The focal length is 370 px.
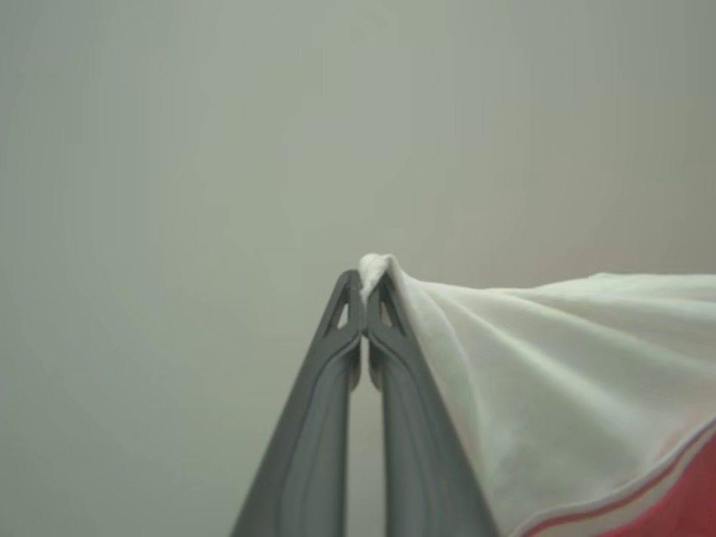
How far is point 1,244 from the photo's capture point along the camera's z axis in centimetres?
26.8

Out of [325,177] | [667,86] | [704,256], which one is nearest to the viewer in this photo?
[325,177]

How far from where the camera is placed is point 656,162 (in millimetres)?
279

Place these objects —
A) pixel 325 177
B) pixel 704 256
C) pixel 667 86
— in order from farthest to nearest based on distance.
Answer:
1. pixel 667 86
2. pixel 704 256
3. pixel 325 177

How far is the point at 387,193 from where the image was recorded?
25.3 centimetres

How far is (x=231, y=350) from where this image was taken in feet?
0.883

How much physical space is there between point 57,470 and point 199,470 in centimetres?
11.8

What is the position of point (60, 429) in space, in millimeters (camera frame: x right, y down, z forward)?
(-235, 128, 275)

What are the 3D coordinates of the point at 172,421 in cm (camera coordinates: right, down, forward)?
(-14.3, 11.9, 27.8)

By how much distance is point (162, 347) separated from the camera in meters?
0.266

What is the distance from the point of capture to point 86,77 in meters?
0.312

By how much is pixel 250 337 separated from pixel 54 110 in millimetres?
280

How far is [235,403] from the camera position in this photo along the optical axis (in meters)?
0.277

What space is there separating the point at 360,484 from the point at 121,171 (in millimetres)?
301

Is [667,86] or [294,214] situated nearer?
[294,214]

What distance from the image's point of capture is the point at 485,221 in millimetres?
260

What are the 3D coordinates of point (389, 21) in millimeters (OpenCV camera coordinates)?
(28, -216, 307)

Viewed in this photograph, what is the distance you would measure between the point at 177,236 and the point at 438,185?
7.39 inches

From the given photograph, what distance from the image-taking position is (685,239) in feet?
0.931

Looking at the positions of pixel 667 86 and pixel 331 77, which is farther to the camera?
pixel 667 86

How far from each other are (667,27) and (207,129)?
41.3 cm

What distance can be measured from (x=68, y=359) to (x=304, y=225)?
20.6 centimetres

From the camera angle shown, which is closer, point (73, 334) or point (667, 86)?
point (73, 334)
